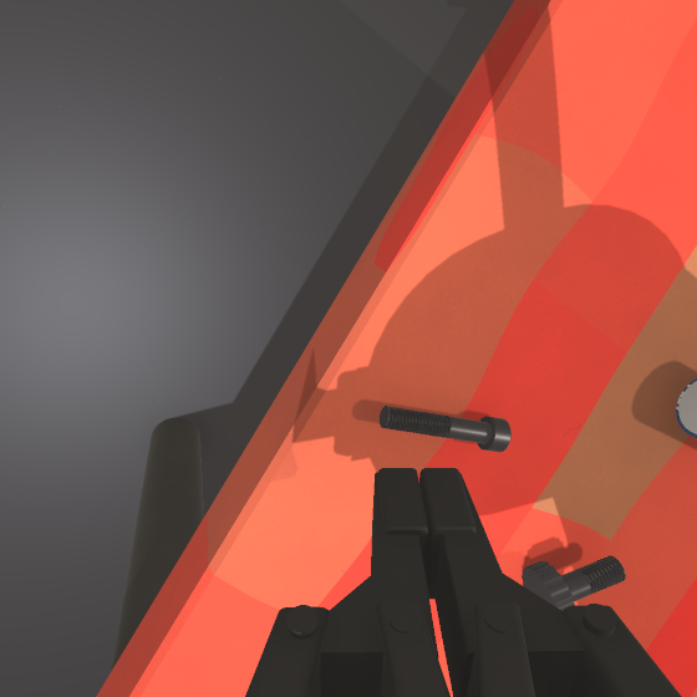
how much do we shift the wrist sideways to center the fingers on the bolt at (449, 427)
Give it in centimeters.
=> right by 1.3 cm
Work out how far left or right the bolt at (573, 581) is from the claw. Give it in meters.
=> right by 0.053 m
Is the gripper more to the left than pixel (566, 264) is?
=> yes
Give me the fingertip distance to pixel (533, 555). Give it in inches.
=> 3.0 in
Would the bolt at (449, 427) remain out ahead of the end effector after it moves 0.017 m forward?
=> yes
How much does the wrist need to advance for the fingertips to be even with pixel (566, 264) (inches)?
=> 2.1 in
